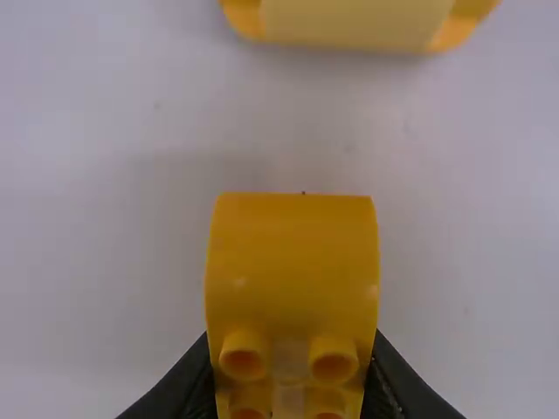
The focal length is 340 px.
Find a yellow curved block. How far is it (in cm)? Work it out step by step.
Position in the image: (292, 271)
Endpoints: (205, 305), (378, 305)
Span in the image = 378 - 205 = 173 px
True span: about 3.4 cm
Distance = focal length * true span / span in the image = 340 * 3.4 / 173 = 6.7 cm
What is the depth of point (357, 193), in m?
0.099
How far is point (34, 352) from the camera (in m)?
0.124
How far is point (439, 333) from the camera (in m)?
0.111
